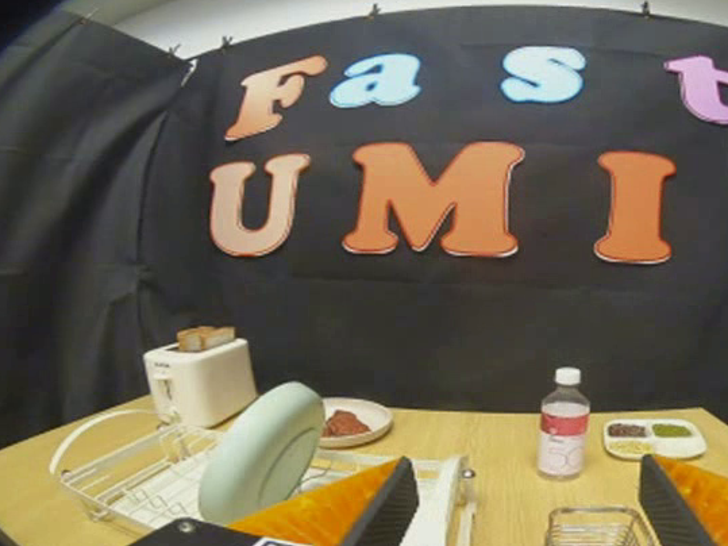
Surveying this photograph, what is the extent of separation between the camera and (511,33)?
80.5 centimetres

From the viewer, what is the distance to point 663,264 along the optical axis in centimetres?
67.6

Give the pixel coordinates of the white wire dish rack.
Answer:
(134, 472)

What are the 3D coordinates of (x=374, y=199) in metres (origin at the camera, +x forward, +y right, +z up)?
(0.881, 0.016, 0.168)

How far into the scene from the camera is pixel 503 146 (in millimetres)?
794

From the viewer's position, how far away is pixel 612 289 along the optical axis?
710mm

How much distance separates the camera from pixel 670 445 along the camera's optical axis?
46.4 cm

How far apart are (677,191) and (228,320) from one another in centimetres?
100.3

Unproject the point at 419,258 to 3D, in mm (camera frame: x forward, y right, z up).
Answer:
(843, 105, 31)

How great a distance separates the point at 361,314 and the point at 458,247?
243mm

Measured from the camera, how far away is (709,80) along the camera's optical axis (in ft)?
2.12

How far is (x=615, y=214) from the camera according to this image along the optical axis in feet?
2.34

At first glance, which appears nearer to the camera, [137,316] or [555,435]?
[555,435]

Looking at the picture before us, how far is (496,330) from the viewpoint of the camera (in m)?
0.79

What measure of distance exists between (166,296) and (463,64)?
3.064ft

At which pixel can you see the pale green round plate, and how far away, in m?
[265,452], 0.286 m

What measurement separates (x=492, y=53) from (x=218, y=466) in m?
0.94

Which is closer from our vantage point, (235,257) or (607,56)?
(607,56)
